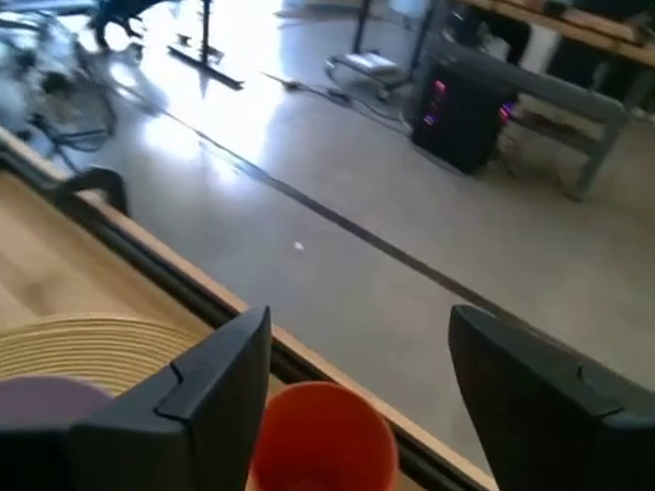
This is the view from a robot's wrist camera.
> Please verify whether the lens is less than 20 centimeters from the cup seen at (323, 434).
nope
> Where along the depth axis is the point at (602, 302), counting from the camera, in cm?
190.6
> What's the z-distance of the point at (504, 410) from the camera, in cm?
8.1
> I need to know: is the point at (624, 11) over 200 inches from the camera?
nope
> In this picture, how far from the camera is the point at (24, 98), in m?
1.999
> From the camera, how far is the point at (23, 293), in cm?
40.2
